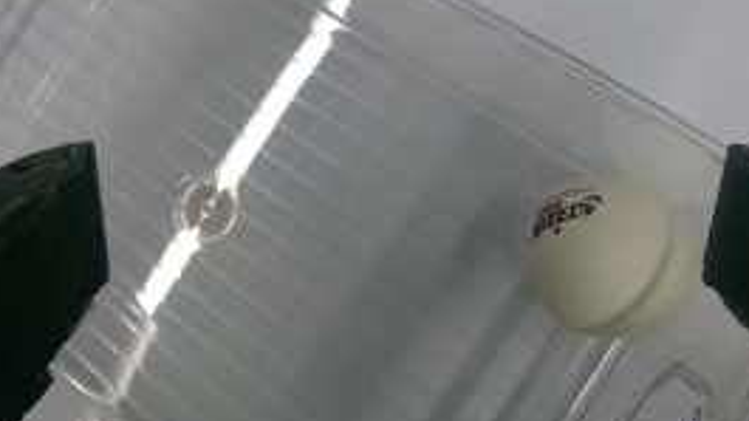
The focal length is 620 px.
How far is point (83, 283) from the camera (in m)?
0.082
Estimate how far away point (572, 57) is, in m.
0.192
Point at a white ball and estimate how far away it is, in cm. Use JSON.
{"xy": [611, 264], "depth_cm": 14.2}
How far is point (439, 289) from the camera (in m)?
0.191
